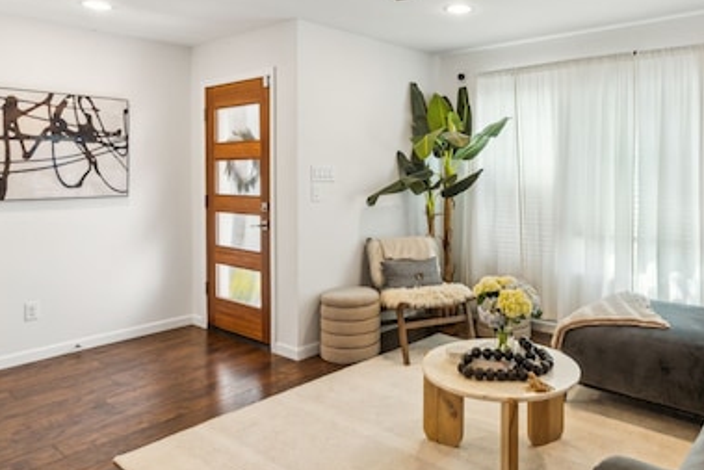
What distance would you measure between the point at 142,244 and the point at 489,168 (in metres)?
3.02

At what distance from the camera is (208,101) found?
4798 mm

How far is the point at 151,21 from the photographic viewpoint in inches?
160

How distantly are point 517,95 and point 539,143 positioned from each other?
469 mm

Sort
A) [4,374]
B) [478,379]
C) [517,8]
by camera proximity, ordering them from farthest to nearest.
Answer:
[4,374] → [517,8] → [478,379]

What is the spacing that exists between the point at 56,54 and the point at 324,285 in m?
2.61

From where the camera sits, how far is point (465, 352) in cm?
266

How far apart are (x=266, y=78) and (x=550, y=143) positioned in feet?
7.63

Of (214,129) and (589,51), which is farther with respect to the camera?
(214,129)

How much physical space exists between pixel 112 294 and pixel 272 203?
1530 millimetres

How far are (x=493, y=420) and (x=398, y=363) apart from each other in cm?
105

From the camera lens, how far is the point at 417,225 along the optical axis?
503 centimetres

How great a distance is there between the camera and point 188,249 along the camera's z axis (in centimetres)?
514

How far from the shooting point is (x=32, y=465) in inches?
113

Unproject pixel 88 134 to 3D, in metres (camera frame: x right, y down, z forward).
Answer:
(-1.99, -0.79, 4.41)

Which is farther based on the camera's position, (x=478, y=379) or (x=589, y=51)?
(x=589, y=51)

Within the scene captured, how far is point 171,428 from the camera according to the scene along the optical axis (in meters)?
3.15

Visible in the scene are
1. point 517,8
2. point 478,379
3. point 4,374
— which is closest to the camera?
point 478,379

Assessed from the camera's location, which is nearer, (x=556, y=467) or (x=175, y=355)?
(x=556, y=467)

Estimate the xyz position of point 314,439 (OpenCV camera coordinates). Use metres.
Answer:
(-0.16, 1.01, 2.91)

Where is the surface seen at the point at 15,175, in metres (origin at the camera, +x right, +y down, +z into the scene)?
(-2.30, -0.44, 4.10)

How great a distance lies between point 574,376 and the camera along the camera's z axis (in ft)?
7.84

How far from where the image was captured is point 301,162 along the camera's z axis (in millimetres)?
4009
